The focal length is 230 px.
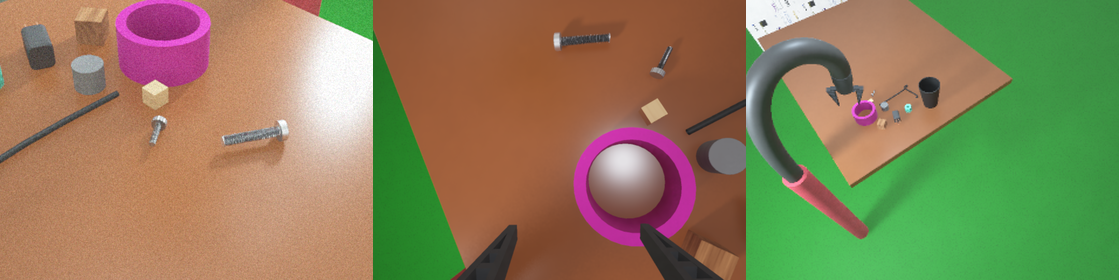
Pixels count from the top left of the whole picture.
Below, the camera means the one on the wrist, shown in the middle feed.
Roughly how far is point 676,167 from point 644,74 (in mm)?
109

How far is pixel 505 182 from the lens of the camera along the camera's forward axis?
257mm

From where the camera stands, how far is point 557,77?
0.847ft

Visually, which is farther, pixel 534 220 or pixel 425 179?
pixel 425 179

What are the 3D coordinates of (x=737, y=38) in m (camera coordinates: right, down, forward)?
(0.179, -0.102, 0.229)

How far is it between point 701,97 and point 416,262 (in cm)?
152.5

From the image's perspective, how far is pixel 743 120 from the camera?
0.725 ft

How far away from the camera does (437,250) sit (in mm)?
1214

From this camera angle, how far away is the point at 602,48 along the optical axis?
25.2 centimetres

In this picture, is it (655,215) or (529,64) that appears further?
(529,64)

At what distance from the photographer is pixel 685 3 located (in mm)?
241

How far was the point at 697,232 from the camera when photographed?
21.9cm

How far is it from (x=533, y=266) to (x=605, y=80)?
21.4 centimetres

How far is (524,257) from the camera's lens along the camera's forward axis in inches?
9.68

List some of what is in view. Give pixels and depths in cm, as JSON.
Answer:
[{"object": "bolt", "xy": [577, 40], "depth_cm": 24.5}, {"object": "cylinder", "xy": [722, 156], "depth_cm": 19.7}, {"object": "block", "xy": [710, 254], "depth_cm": 18.9}, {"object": "cube", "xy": [652, 112], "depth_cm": 21.9}]

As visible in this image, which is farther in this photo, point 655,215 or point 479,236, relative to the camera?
point 479,236

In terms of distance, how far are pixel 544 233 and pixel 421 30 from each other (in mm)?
297

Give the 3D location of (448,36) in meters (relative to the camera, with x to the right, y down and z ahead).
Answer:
(-0.141, -0.131, 0.288)
